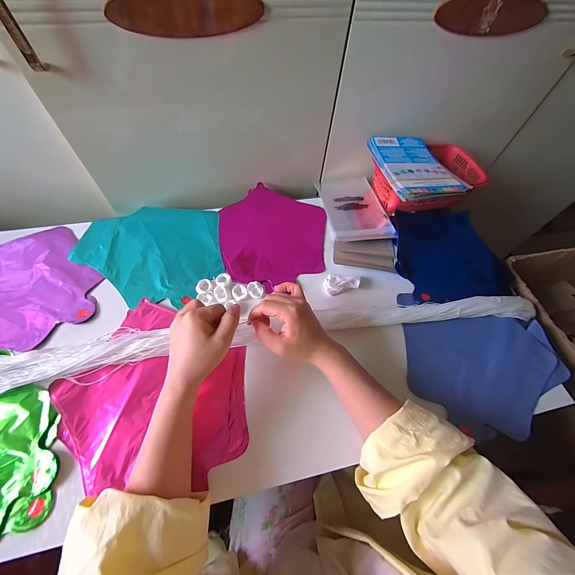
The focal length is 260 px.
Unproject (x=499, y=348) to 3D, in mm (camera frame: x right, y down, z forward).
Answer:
(341, 98, 423)

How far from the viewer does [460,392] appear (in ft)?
1.266

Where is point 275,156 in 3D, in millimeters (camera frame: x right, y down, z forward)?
(-34, -348, 690)

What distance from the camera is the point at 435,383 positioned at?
387 millimetres

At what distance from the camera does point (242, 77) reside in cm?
59.6

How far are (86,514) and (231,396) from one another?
171 mm

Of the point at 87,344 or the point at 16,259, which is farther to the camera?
the point at 16,259

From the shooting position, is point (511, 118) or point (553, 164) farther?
point (553, 164)

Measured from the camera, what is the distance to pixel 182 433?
10.82 inches

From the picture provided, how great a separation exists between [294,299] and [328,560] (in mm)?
367

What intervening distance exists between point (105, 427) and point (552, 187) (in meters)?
1.149

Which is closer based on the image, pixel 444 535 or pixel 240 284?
pixel 444 535

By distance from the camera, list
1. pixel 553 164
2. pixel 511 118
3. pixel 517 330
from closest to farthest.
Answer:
pixel 517 330
pixel 511 118
pixel 553 164

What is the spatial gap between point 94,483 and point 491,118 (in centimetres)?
100.2

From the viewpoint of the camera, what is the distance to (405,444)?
10.86 inches

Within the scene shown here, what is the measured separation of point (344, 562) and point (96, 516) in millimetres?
325

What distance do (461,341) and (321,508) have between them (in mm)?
360

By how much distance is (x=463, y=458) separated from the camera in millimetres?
272

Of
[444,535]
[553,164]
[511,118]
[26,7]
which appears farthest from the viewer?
[553,164]

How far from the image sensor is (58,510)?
28.6cm

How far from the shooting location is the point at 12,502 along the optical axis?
0.282m

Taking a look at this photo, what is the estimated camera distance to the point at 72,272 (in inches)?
17.38

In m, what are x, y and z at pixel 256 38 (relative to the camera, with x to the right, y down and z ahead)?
(-0.067, -0.530, 0.554)
